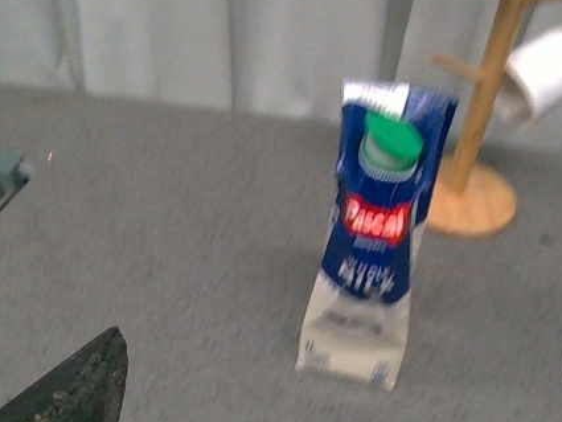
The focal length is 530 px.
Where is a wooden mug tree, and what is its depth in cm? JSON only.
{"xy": [475, 201], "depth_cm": 54.8}
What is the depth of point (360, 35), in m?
0.604
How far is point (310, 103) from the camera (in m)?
0.674
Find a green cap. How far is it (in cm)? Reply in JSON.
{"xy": [393, 146], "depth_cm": 26.9}
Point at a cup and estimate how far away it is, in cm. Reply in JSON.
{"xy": [549, 66], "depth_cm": 45.9}
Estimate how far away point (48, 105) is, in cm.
67.9
